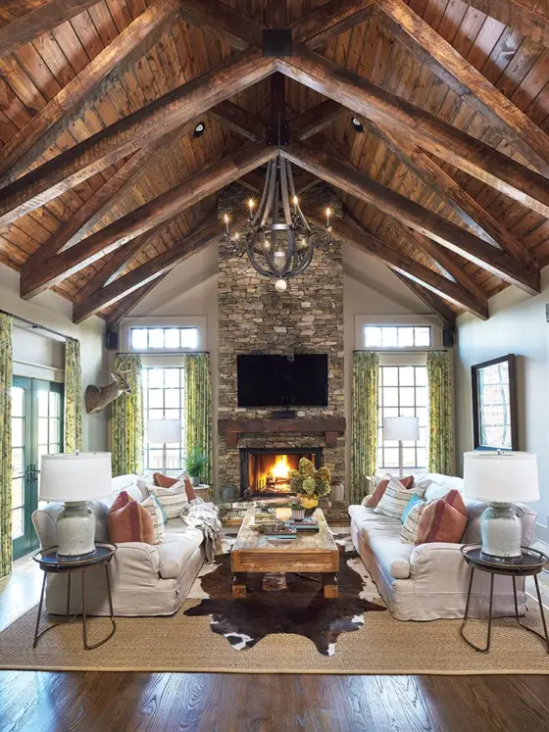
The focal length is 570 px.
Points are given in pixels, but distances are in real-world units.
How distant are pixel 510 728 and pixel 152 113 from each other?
465 cm

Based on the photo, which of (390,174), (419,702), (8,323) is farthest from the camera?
(390,174)

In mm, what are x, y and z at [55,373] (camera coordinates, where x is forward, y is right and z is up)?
(7359, -2833, -101)

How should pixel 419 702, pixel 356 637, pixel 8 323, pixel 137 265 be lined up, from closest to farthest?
pixel 419 702, pixel 356 637, pixel 8 323, pixel 137 265

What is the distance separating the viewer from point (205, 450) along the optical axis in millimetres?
8891

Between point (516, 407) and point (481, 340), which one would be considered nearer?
point (516, 407)

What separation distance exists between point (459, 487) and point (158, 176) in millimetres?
4896

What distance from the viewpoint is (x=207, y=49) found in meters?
5.52

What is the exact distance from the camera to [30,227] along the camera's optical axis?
583 cm

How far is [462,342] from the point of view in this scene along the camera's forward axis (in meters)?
8.82

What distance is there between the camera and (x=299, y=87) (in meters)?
6.60

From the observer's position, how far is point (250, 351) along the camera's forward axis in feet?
29.2

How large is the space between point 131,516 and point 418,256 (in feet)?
18.2

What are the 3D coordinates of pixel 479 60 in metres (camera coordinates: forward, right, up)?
(4.32, 1.56, 2.32)

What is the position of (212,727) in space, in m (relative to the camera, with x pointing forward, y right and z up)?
(2.89, -0.32, -1.84)

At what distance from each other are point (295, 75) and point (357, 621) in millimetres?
4290

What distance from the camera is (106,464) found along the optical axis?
13.4 feet

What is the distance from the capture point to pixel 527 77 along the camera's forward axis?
4.18 metres

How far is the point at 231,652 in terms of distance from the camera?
3746 millimetres

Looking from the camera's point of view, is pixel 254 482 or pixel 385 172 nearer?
pixel 385 172

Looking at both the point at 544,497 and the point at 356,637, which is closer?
the point at 356,637

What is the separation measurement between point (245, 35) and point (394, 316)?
5593 mm

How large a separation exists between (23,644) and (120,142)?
148 inches
